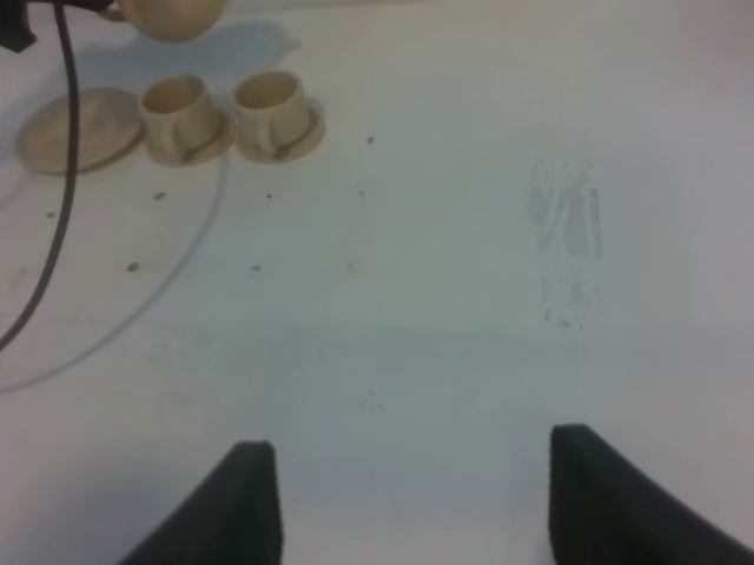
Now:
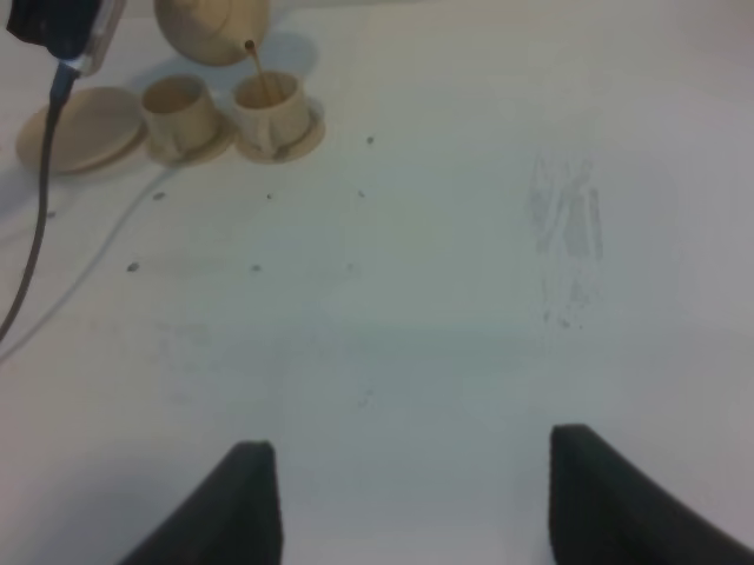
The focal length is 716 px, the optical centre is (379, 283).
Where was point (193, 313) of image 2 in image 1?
[194, 313]
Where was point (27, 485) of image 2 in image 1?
[29, 485]
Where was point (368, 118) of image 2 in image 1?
[368, 117]
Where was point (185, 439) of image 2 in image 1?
[186, 439]
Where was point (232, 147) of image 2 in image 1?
[233, 147]
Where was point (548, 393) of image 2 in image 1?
[548, 393]
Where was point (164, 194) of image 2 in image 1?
[164, 195]
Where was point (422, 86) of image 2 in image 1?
[422, 86]
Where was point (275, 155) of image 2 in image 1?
[275, 155]
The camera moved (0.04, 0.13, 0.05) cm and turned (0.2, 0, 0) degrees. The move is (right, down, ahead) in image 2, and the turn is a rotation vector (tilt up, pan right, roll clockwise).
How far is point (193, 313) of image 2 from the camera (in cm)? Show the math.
Same point in image 1: (194, 313)
Lens distortion: small
With the camera's turn undone = (194, 313) rotated by (-0.2, 0, 0) degrees = (194, 316)
Disparity in y = 316 − 313 = 3 px, too small to triangulate
Estimated depth ≈ 44.5 cm
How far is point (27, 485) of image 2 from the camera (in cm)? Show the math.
Same point in image 1: (29, 485)
Lens distortion: small
With the camera's turn undone = (29, 485) rotated by (-0.2, 0, 0) degrees = (29, 488)
Disparity in y = 488 − 485 = 3 px, too small to triangulate
Estimated depth ≈ 37.8 cm
